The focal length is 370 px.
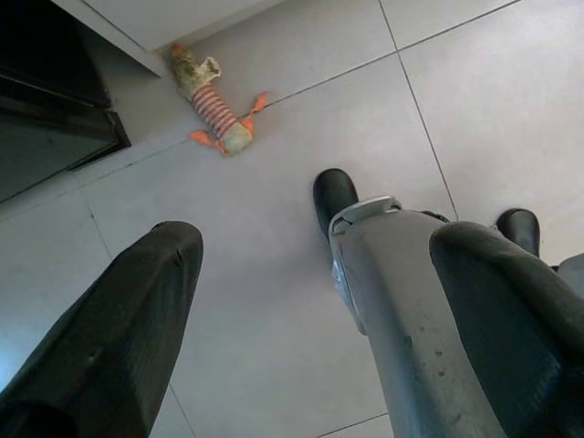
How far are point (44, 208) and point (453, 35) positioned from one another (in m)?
0.710

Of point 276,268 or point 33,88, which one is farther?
point 276,268

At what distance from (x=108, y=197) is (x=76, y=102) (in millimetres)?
156

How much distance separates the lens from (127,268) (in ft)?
0.235

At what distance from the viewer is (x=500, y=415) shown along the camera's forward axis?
0.250 feet

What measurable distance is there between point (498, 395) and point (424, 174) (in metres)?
0.541

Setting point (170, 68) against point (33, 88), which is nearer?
point (33, 88)

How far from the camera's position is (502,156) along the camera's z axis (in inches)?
22.73

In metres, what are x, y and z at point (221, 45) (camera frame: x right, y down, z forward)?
(-0.112, -0.262, 0.552)

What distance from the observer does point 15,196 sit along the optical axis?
614 mm

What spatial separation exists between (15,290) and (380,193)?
2.097 ft

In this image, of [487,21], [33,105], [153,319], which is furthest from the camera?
[487,21]

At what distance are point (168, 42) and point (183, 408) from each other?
59.9 centimetres

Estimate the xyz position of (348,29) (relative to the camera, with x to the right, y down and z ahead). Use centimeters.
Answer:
(7.9, -28.6, 55.3)

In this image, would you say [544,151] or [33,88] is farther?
[544,151]

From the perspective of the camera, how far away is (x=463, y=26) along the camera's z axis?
0.549 metres

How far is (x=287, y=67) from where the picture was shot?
22.04 inches

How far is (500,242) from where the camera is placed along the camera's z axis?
0.274ft

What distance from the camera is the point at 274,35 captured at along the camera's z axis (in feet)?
1.814

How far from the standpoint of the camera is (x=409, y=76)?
1.841ft

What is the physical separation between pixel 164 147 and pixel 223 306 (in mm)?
278

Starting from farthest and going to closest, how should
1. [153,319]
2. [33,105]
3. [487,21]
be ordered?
1. [487,21]
2. [33,105]
3. [153,319]

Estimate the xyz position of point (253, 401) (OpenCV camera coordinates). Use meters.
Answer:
(-0.074, 0.321, 0.648)
